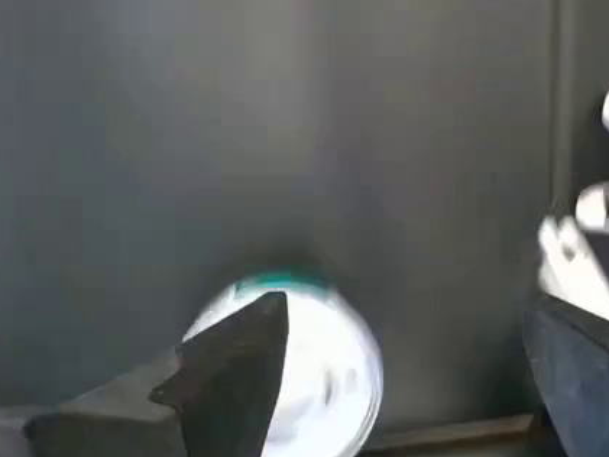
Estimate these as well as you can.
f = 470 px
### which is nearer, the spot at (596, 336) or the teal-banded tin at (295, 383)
Pretty sure it's the spot at (596, 336).

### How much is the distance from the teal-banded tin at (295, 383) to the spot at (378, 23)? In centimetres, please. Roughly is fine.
approx 17cm

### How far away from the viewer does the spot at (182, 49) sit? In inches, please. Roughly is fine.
Roughly 8in.

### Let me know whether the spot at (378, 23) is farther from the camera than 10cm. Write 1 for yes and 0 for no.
1

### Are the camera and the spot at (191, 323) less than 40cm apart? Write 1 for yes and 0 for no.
1

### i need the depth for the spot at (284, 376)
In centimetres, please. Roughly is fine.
Estimated at 18cm.

